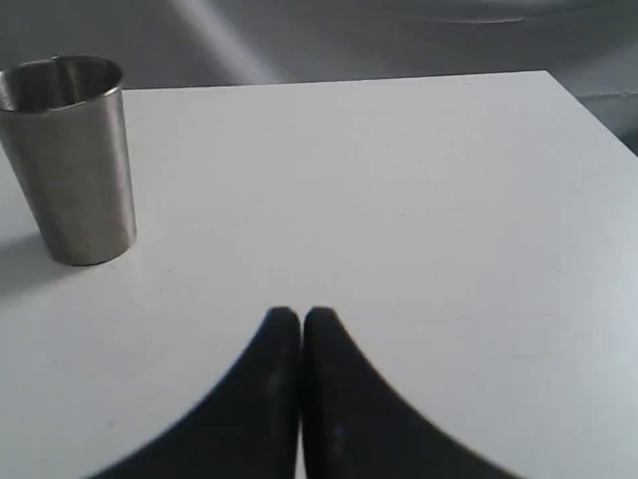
[request] Which has the larger depth value, the spot at [198, 440] or the spot at [58, 218]?
[reply] The spot at [58, 218]
[request] Give the depth of the spot at [548, 454] relative to the camera.
[reply] 11.9 inches
[request] Is distance camera to the cup smaller than 30 inches? Yes or no? (Use none if it's out of view.)
[reply] Yes
